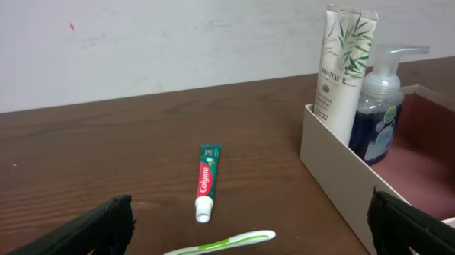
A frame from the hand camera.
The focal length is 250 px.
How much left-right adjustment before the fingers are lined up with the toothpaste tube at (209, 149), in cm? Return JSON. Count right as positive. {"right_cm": -5.7}
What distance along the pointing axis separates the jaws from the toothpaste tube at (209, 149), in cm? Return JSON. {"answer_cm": 25.4}
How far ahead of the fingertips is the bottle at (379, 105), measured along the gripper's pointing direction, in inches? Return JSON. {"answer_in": 8.1}
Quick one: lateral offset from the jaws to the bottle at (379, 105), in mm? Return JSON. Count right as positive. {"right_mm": 163}
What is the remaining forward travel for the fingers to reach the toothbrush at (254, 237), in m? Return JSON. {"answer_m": 0.107}
